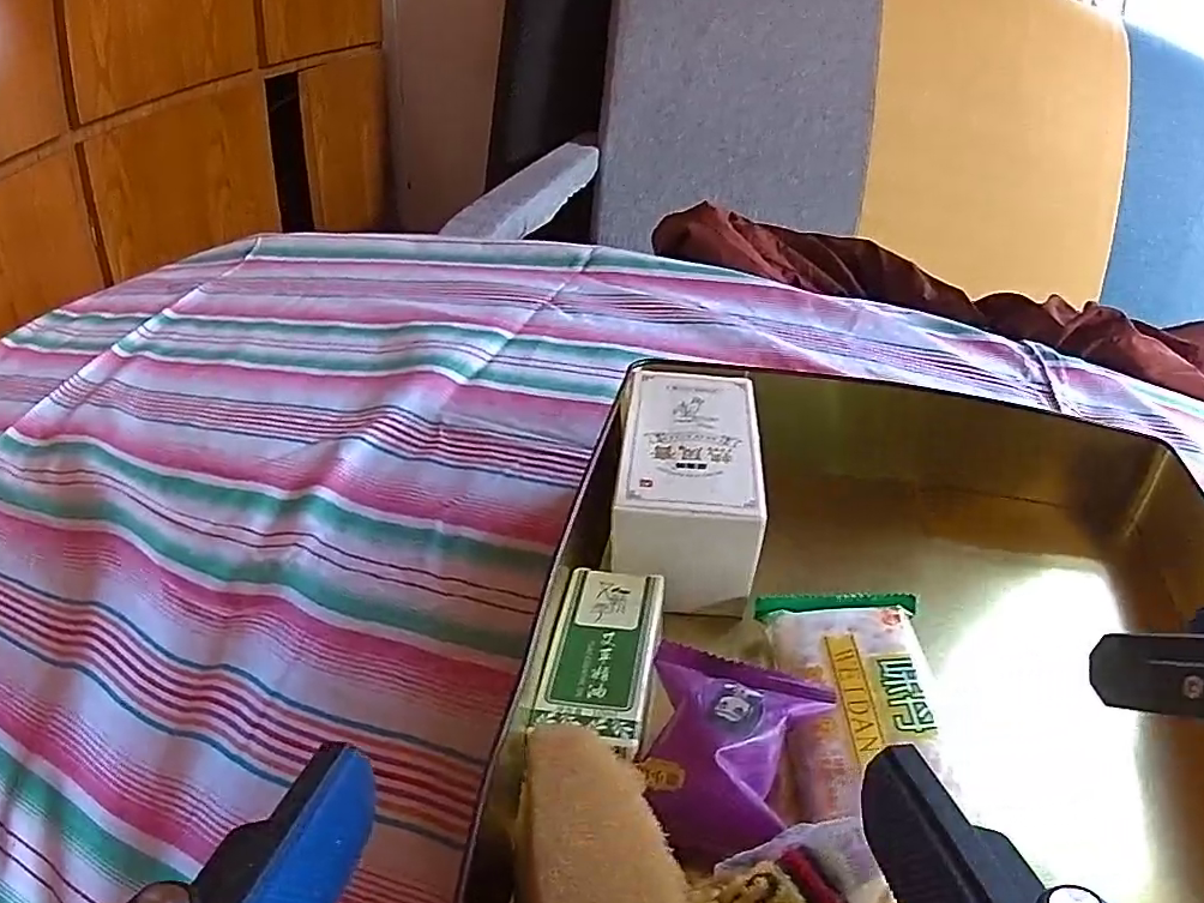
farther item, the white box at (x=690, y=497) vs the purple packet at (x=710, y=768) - the white box
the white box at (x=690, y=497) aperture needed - 5.1 cm
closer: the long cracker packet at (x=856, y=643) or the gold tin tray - the long cracker packet
